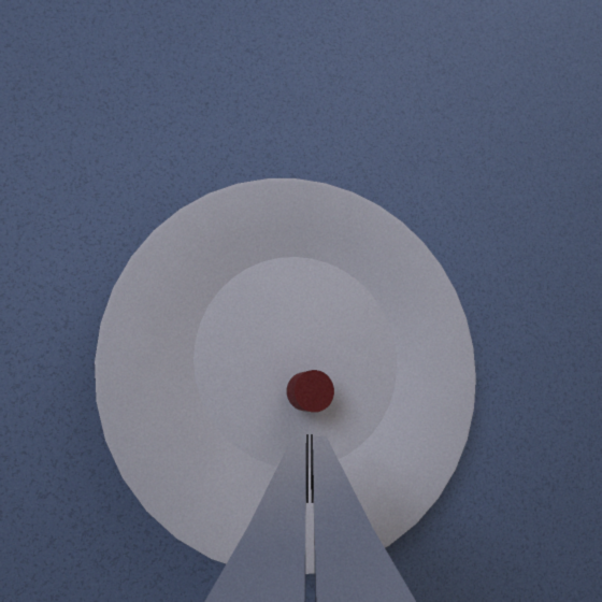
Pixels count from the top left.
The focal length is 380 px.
| point [160, 282] forward distance from tips along the approach axis | 3.3 in |
| end effector lateral offset to the plate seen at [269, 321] | 1.0 in to the left |
| the cap distance from fingertips | 2.5 in |
| end-effector offset to point [350, 104] | 1.3 in to the right, 7.0 in up, 8.2 in forward |
| point [160, 282] left/right of gripper | left |
